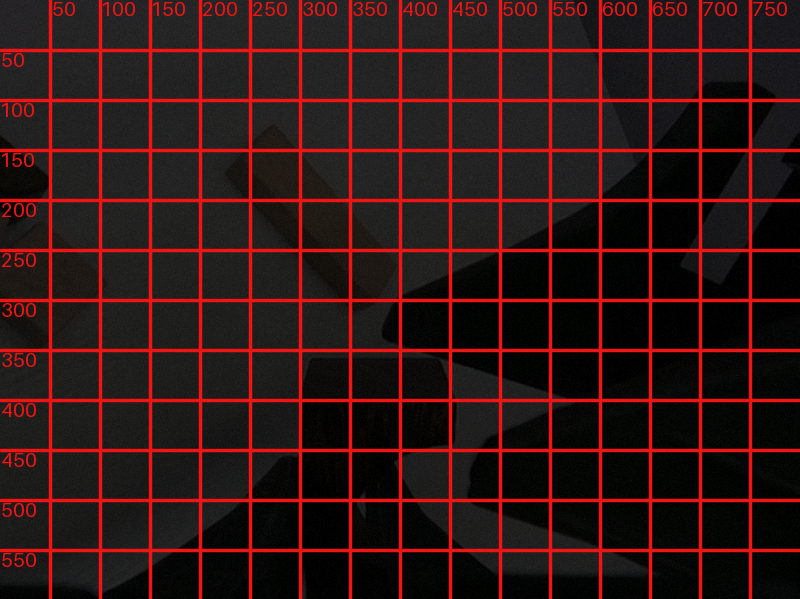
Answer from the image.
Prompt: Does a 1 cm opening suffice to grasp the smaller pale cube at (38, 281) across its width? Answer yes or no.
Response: no

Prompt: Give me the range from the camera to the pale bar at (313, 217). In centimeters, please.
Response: about 31.2 cm

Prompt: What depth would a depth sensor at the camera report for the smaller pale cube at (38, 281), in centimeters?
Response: about 21.5 cm

